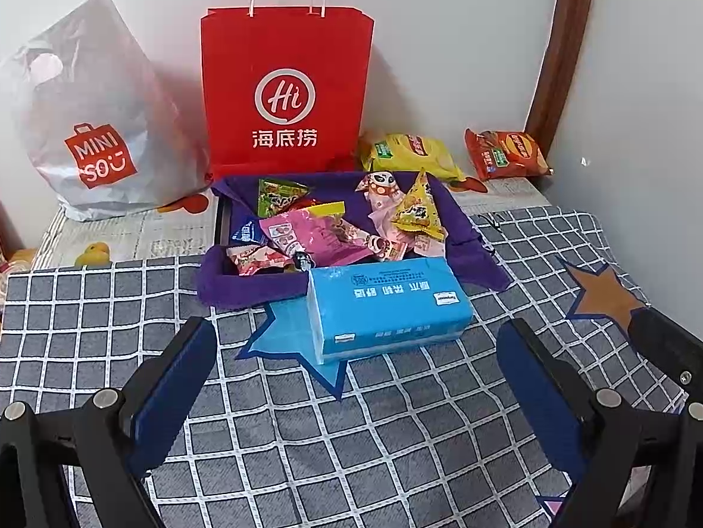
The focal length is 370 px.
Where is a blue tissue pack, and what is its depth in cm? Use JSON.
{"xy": [364, 310], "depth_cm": 33.8}
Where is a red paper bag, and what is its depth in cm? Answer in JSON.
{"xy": [281, 73], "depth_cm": 45.9}
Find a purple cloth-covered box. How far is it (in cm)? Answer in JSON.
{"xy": [222, 288], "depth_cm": 36.9}
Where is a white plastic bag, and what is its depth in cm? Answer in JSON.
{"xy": [96, 124], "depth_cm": 37.0}
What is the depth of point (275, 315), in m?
0.385
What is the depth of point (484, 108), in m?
0.739
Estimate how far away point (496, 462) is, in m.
0.274
